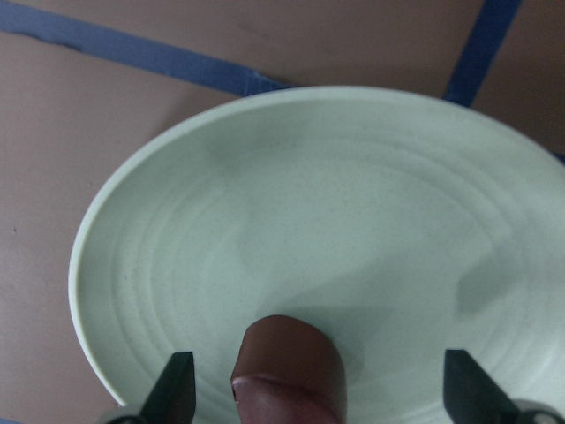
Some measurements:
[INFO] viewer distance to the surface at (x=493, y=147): 5 inches
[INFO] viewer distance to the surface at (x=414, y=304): 7 inches
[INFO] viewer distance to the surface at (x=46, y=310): 8 inches
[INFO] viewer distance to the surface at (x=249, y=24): 5 inches
